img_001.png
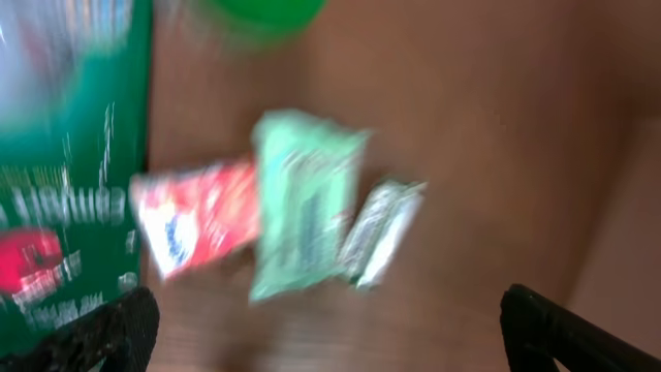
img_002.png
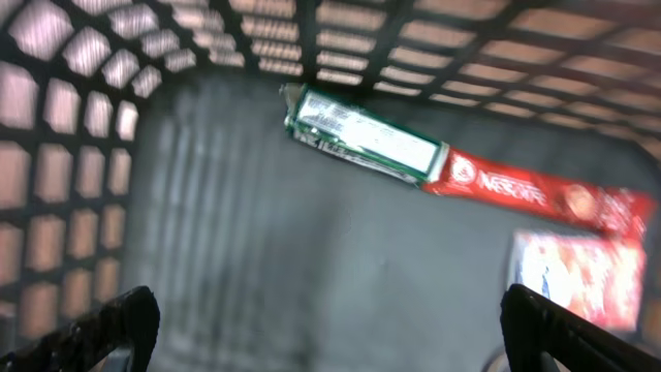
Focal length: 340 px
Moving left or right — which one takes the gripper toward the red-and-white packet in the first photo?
left
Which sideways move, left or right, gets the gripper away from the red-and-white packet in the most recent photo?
left
